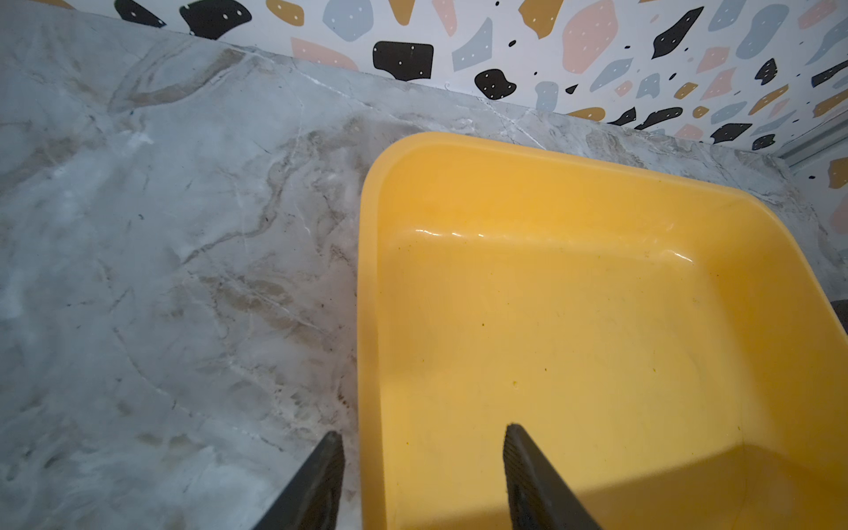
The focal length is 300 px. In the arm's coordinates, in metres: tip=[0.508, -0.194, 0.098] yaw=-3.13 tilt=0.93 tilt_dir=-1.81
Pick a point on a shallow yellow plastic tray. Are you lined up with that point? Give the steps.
Shallow yellow plastic tray: at (599, 302)
Spot straight below the gripper: (382, 434)
Offset right in the image ≈ 0.159 m
Offset up in the image ≈ 0.078 m
Image right, in the arm's axes = (cos(yaw), sin(yaw)) = (cos(-3.13), sin(-3.13)) = (-1.000, -0.012)
Image up, in the arm's axes = (-sin(yaw), cos(yaw)) = (0.012, -1.000)
Move = offset right · image right + offset up · image up = 0.159 · (-1.000, -0.012) + 0.078 · (0.012, -1.000) = (-0.158, -0.080) m
New position = tip + move = (0.508, -0.194) + (-0.158, -0.080) = (0.350, -0.274) m
Length of the move = √((-0.158)² + (-0.080)²) = 0.177 m
Lined up (within 0.02 m)? 0.177 ≥ 0.02, so no
